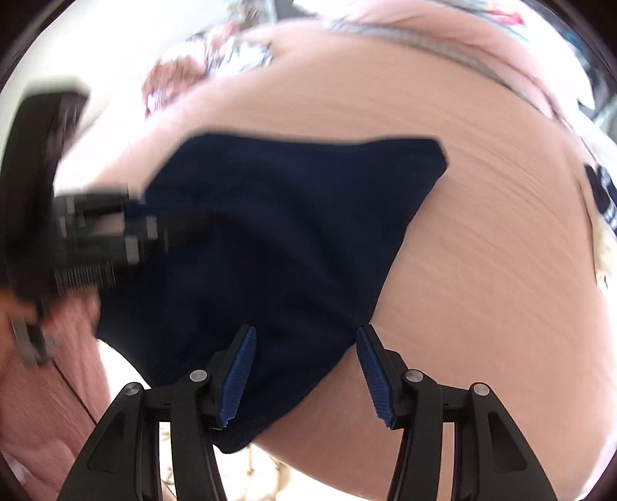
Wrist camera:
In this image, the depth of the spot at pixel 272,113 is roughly 0.256 metres.
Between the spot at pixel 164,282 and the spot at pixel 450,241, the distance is 0.221 metres.
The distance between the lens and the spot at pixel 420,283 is 0.148 metres.
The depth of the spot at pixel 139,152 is 0.272 metres.
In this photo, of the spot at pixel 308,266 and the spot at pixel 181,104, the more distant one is the spot at pixel 181,104.
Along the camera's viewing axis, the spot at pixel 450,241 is 0.159 metres out.
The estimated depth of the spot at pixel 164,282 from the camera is 0.159 metres.
